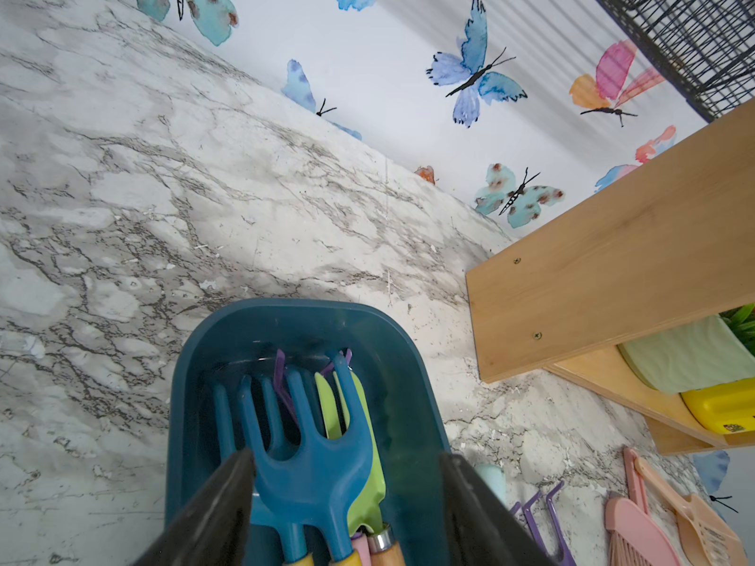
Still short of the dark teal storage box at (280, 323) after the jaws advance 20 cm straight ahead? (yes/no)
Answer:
No.
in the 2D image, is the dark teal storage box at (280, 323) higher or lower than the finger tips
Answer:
Higher.
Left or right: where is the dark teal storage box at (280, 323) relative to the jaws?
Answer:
Left.
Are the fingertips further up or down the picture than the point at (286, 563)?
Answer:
Up.
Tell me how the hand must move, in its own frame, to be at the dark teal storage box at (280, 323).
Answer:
Left by 4.4 cm, then down by 2.9 cm, then forward by 12.0 cm.
